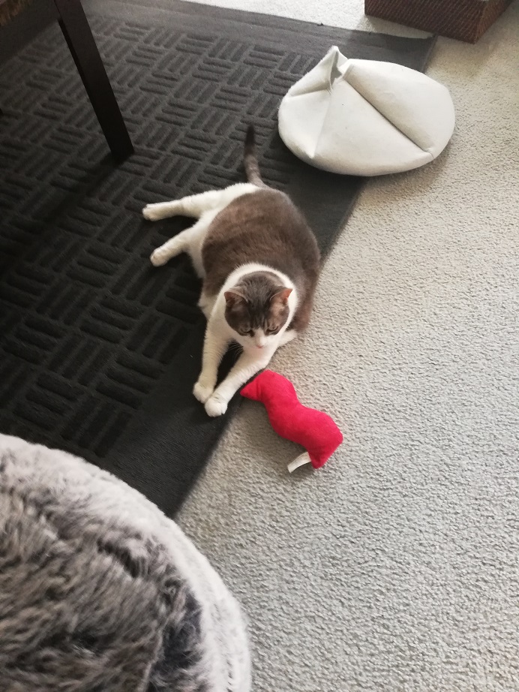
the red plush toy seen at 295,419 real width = 6cm
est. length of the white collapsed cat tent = 35cm
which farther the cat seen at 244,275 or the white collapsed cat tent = the white collapsed cat tent
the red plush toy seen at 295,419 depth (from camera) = 115cm
